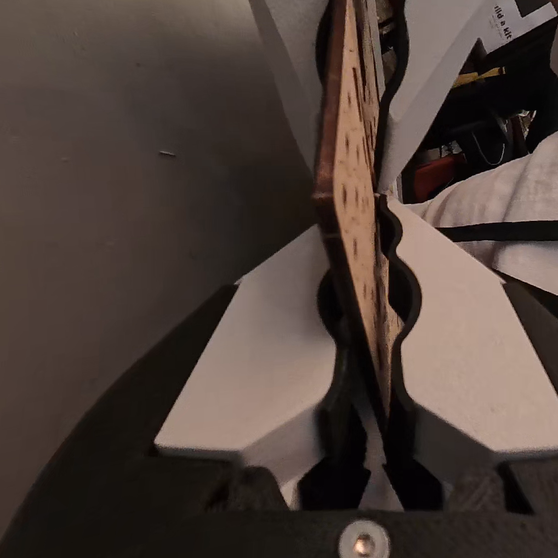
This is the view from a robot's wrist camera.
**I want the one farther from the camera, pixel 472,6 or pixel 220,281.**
Pixel 220,281.

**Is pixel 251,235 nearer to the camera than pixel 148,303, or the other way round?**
Pixel 148,303.

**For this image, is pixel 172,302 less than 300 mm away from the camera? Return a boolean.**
True

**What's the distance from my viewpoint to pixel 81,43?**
About 136 mm.

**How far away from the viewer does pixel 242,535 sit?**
About 56 mm.

